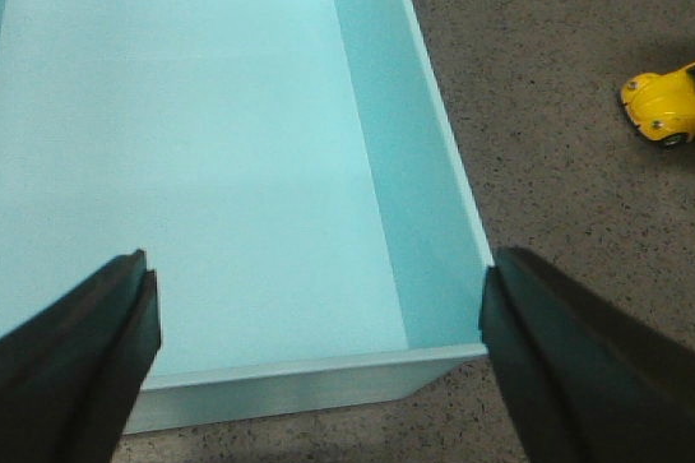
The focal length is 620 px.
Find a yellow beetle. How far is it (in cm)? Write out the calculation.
Location: (675, 106)
Edges: (673, 71), (690, 140)
Span in the image = sqrt((690 - 673)^2 + (140 - 71)^2) = 71 px
Actual span: about 4.2 cm
Distance from the camera = focal length * actual span / span in the image = 620 * 4.2 / 71 = 36.7 cm
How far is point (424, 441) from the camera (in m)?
0.283
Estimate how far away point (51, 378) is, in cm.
7.9
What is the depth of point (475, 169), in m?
0.371
